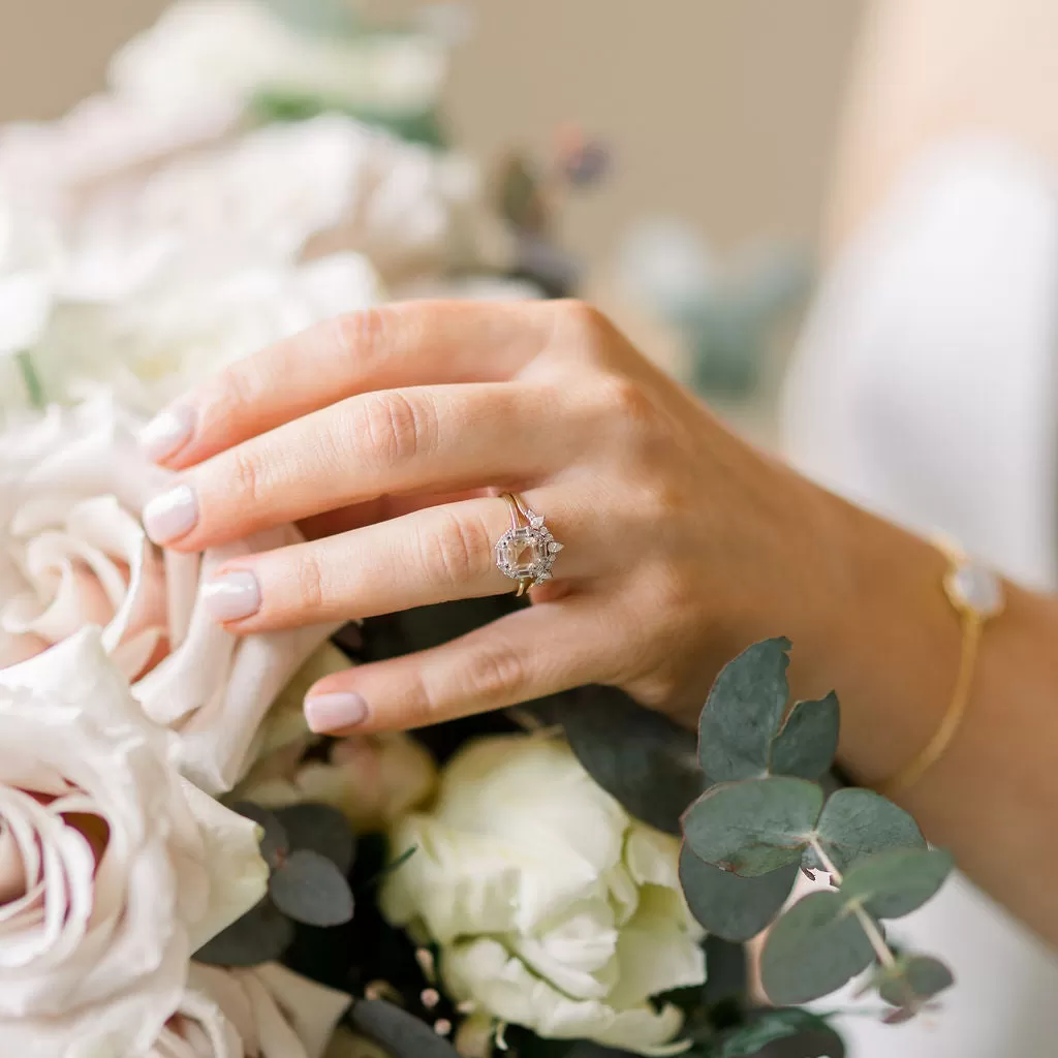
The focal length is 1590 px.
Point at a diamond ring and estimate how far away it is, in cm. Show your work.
Position in the image: (526, 546)
Endpoints: (518, 495), (531, 586)
Size in the image = √((531 - 518)² + (586 - 495)²) = 92 px
Actual size ≈ 1.7 cm
Distance = focal length × actual size / size in the image = 1590 × 1.7 / 92 = 29.4 cm
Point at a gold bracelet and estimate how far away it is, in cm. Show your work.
Position in the image: (973, 618)
Endpoints: (912, 785), (979, 565)
Size in the image = √((979 - 912)² + (785 - 565)²) = 230 px
Actual size ≈ 5.7 cm
Distance = focal length × actual size / size in the image = 1590 × 5.7 / 230 = 39.4 cm
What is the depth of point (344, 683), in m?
0.30
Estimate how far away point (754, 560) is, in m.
0.33
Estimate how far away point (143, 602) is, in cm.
29.0
